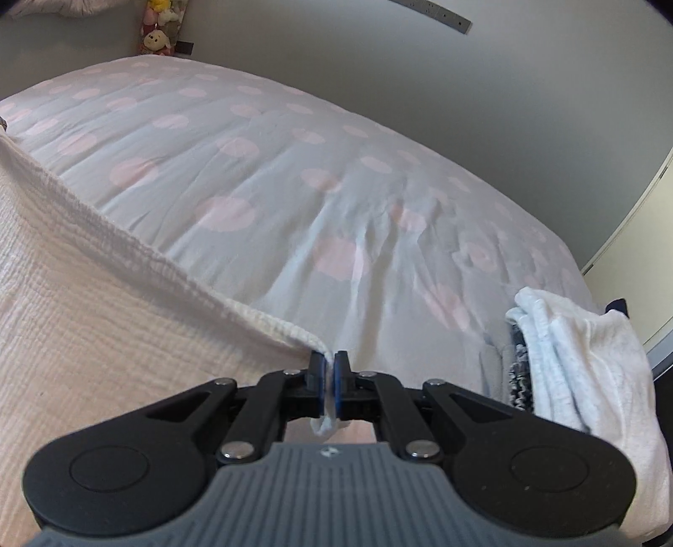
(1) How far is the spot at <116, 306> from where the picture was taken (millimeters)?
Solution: 195
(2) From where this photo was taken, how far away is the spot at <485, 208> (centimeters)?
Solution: 66.2
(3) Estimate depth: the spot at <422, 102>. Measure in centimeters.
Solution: 135.1
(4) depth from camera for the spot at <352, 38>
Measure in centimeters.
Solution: 123.3
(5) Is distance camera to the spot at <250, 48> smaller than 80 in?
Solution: Yes
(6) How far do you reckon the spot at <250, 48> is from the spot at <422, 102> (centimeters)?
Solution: 99.5
